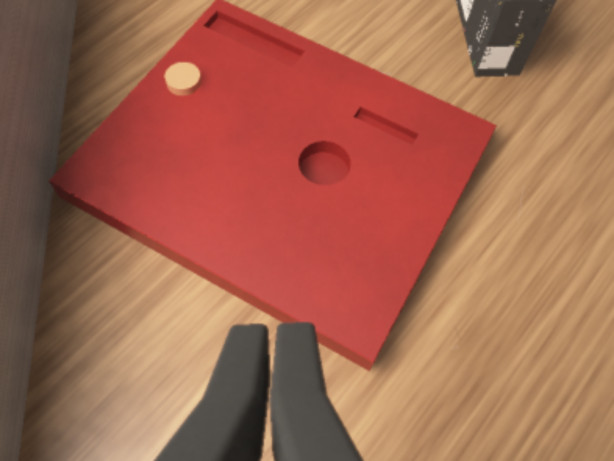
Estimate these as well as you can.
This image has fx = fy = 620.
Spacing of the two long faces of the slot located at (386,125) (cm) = 1
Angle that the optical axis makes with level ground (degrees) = 64
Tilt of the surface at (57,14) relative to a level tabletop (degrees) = 90
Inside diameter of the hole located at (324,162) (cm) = 3
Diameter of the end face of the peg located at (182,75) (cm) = 2
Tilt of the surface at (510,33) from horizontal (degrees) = 90
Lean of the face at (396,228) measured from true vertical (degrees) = 90
